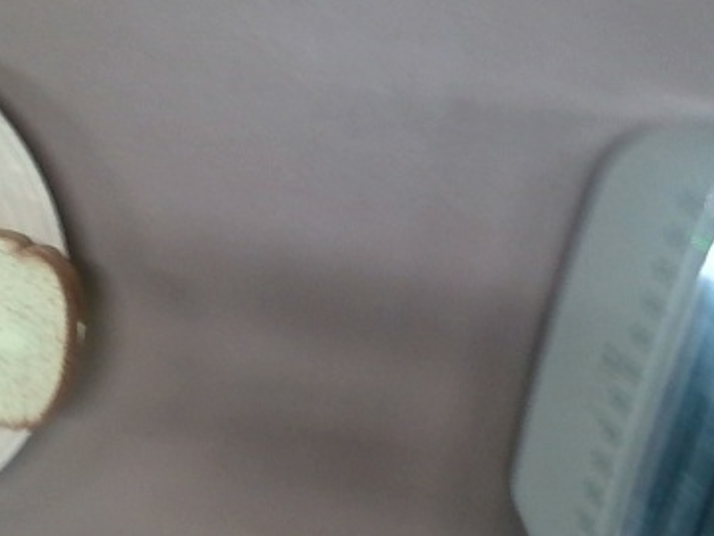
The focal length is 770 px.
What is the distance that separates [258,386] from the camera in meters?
0.455

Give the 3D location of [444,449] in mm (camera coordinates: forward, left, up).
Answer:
(458, -52, -110)

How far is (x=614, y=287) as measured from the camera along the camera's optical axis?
1.142ft

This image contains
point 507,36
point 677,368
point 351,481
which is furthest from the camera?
point 351,481

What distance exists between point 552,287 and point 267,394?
178 millimetres

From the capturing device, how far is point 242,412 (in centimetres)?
45.7

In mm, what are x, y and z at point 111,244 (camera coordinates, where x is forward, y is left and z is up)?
(448, 145, 14)

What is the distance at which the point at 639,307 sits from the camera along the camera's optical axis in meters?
0.309

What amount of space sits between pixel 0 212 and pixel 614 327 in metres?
0.329

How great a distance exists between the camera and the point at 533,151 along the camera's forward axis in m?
0.437

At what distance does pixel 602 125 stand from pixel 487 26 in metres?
0.083

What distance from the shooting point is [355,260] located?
445 mm

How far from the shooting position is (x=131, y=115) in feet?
1.438

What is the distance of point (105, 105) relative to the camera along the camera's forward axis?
0.438 meters

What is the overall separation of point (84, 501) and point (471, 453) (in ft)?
0.802

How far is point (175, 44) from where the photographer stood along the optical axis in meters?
0.433

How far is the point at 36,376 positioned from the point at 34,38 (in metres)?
0.191

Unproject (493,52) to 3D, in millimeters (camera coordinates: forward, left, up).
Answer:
(431, -73, 116)

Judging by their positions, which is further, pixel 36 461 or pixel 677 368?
pixel 36 461

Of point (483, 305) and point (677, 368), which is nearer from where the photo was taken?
point (677, 368)

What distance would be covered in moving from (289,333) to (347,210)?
7.9cm

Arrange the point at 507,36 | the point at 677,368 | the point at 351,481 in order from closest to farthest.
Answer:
the point at 677,368, the point at 507,36, the point at 351,481
